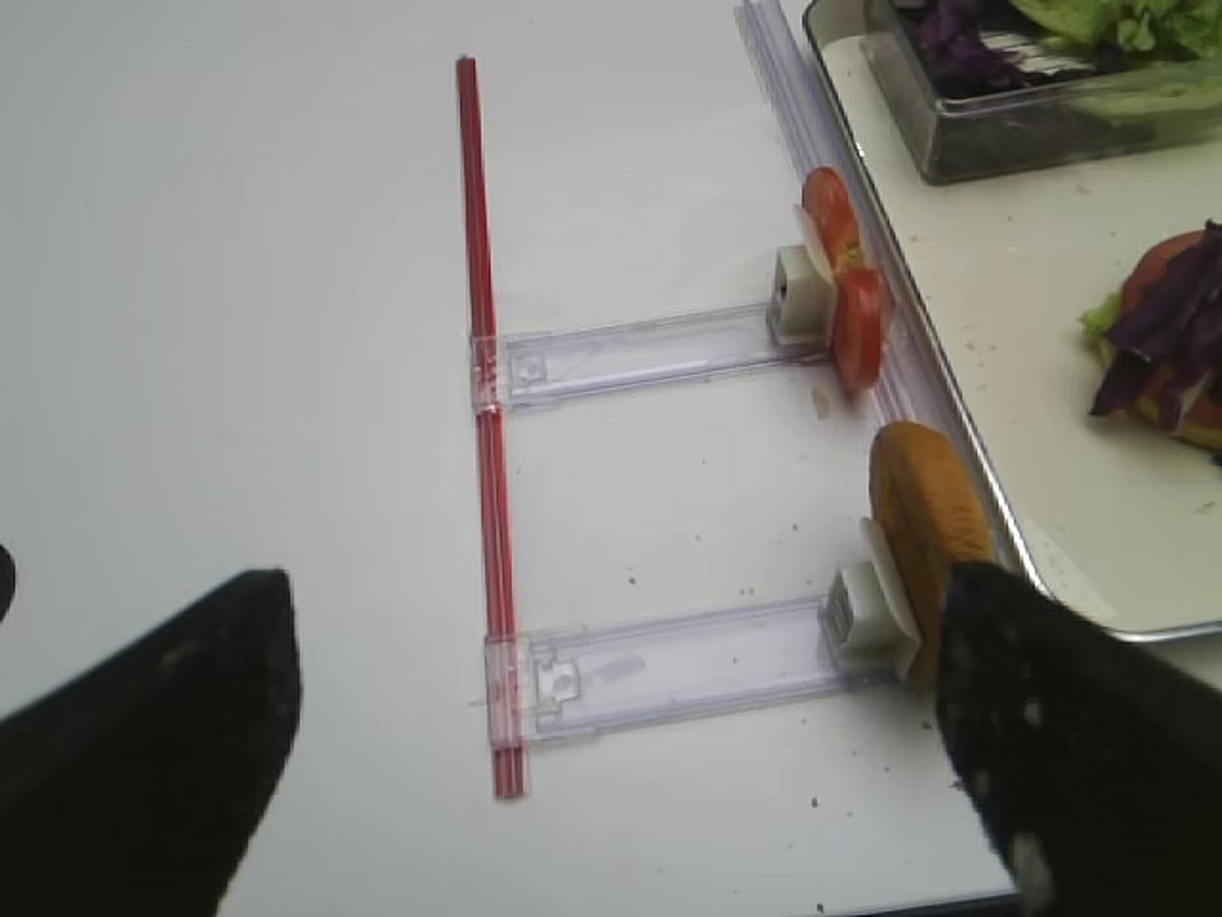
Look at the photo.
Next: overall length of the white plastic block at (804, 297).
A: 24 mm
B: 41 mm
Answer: B
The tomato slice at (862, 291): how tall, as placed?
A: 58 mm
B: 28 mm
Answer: A
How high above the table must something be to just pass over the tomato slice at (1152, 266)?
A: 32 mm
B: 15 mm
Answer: A
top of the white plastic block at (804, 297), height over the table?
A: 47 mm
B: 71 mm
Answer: A
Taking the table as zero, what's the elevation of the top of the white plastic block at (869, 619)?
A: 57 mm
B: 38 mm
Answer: A
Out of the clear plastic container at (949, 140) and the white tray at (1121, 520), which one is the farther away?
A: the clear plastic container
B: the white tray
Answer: A
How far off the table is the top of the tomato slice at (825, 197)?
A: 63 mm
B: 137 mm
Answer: A
